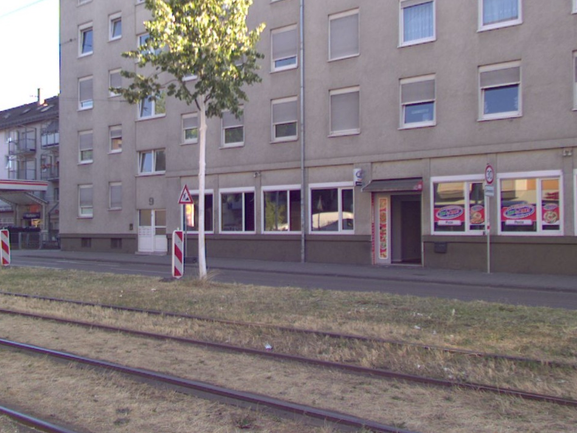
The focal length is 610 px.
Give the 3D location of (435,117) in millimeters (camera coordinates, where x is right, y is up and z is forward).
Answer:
(5553, 3755, 24797)

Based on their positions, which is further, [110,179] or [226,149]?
[110,179]

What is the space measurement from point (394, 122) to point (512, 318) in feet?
43.9

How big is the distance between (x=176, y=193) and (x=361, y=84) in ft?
30.7

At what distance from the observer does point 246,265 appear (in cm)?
2214

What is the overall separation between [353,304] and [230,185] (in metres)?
15.1

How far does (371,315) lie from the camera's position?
29.5 ft

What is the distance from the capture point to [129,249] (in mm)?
28016

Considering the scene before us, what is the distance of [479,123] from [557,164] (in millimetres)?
2462

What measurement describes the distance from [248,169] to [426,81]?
7431 mm

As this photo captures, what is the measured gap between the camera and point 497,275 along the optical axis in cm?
1876

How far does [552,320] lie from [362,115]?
14161 millimetres

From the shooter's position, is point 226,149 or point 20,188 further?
point 20,188

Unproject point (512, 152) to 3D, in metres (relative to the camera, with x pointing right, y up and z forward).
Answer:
(6.58, 1.86, 19.59)

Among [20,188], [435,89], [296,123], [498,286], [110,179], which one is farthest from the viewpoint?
[20,188]

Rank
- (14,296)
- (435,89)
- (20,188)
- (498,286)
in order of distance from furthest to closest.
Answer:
(20,188), (435,89), (498,286), (14,296)

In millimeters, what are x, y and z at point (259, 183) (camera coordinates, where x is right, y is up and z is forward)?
(-1215, 1286, 24211)

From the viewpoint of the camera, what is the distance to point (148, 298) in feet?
36.0

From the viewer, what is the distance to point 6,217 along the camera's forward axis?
60202 millimetres

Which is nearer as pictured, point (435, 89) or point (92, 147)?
point (435, 89)

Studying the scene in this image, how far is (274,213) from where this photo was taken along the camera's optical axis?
1175 inches

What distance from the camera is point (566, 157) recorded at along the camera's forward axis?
18808 millimetres

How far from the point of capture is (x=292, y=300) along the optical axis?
1053 centimetres
